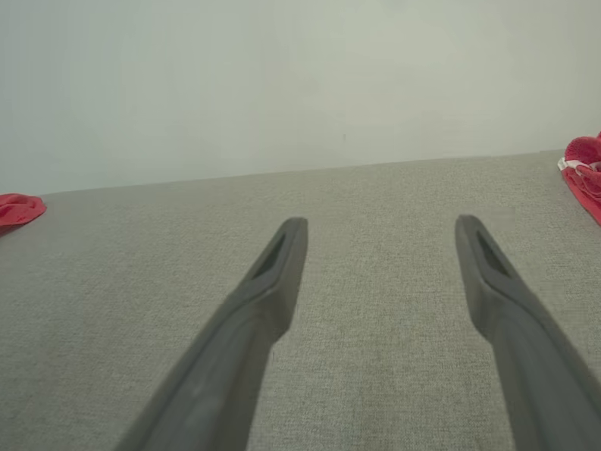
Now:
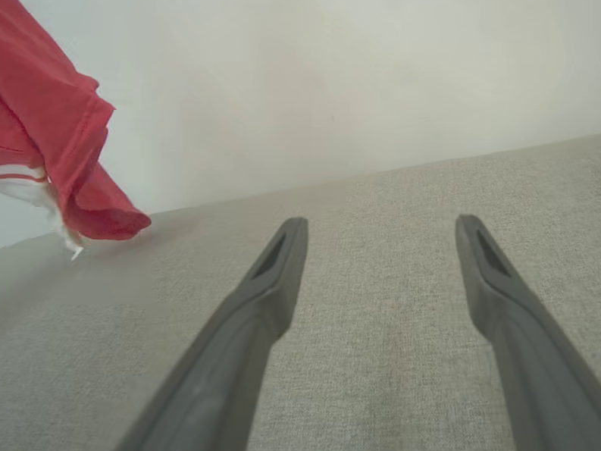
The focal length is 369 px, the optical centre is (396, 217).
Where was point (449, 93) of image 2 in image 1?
[436, 102]
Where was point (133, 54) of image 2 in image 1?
[151, 35]
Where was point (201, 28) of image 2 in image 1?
[218, 18]
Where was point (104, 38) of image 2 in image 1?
[126, 16]
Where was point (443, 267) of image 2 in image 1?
[409, 238]
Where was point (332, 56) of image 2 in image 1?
[334, 57]
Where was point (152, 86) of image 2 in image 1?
[165, 66]
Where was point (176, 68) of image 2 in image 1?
[190, 52]
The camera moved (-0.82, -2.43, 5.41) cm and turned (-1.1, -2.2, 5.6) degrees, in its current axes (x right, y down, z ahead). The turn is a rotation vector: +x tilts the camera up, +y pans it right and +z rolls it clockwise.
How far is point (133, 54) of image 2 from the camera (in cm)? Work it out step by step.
Same point in image 1: (151, 35)
Lens distortion: too large to triangulate
Estimated depth ~ 52.4 cm
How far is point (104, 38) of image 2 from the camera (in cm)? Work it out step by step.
Same point in image 1: (126, 16)
Lens distortion: too large to triangulate
Estimated depth ~ 51.6 cm
